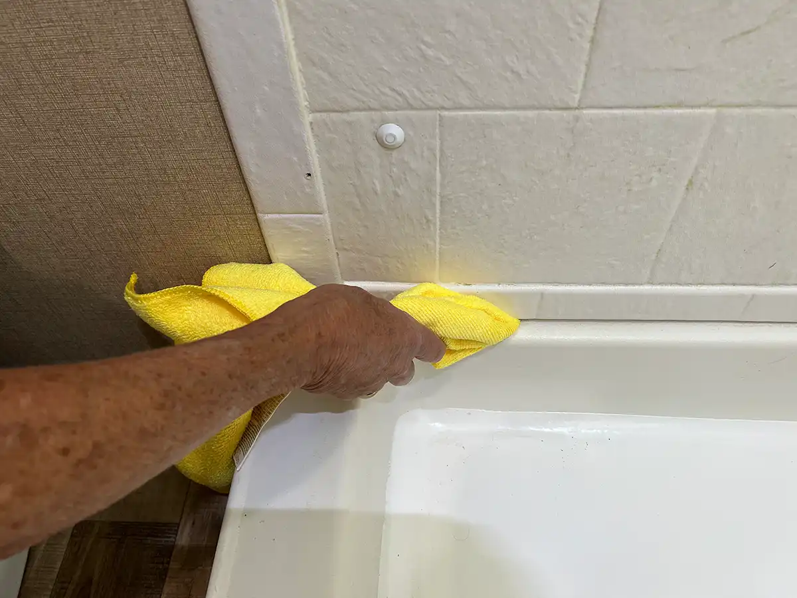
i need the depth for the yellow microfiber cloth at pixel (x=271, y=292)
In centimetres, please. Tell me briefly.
The yellow microfiber cloth at pixel (x=271, y=292) lies at roughly 55cm from the camera.
